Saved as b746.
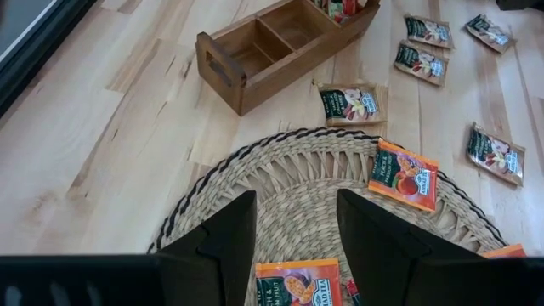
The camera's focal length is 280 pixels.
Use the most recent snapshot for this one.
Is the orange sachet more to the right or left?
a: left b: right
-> b
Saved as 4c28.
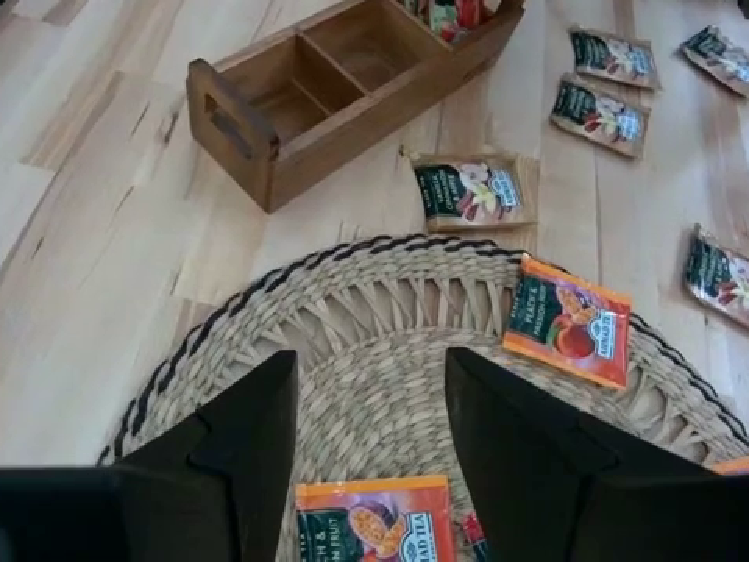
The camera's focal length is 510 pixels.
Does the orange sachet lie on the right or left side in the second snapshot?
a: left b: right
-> b
